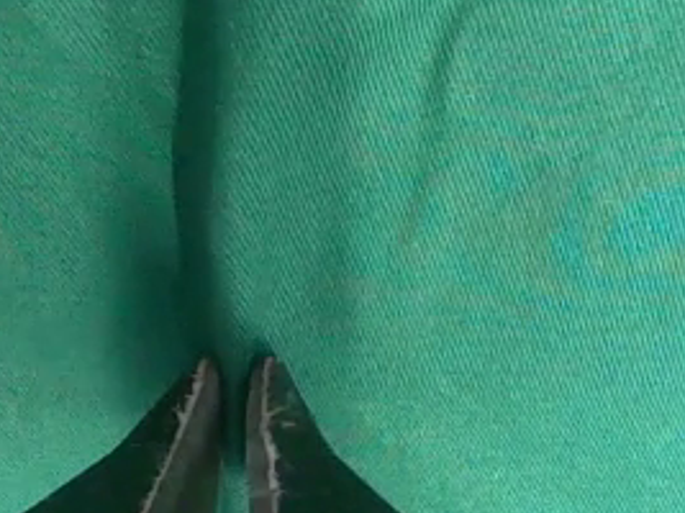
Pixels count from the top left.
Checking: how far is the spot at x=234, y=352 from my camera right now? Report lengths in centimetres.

14.4 cm

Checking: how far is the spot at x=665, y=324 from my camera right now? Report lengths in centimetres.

14.4 cm

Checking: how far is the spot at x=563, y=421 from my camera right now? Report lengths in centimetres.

15.3 cm

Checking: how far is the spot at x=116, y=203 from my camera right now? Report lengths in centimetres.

13.2 cm

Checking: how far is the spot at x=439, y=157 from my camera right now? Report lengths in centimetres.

13.0 cm

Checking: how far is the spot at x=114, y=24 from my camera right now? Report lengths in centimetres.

12.1 cm

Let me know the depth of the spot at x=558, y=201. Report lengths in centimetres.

13.5 cm

